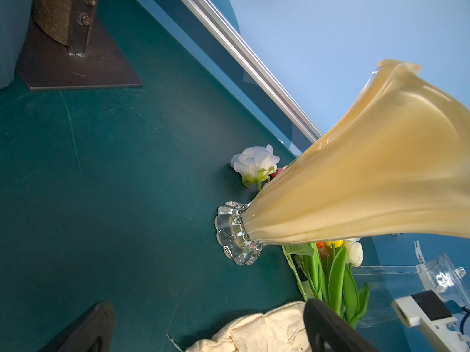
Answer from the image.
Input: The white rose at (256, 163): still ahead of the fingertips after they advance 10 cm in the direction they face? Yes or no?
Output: yes
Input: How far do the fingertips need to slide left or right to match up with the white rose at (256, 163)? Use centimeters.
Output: right: 7.0
